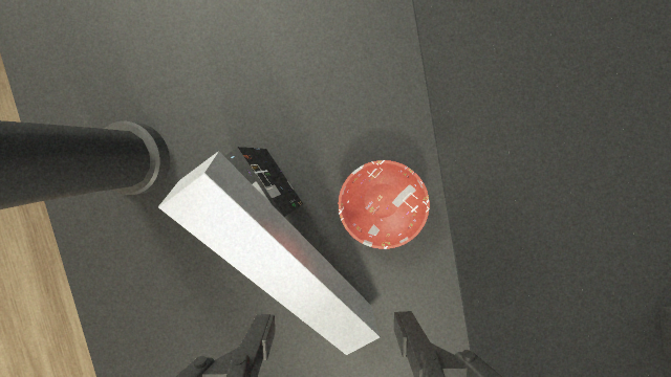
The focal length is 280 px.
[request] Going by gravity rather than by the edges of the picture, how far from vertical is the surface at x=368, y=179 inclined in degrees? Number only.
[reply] 55
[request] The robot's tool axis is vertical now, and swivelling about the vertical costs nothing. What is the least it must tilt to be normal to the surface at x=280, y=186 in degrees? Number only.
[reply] 90
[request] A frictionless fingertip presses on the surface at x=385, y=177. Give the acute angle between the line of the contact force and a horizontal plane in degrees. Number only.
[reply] 57
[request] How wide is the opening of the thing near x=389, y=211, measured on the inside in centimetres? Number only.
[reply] 8.8
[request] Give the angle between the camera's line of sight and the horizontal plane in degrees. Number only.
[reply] 80
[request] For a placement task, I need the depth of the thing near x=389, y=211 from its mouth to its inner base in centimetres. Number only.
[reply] 3.1
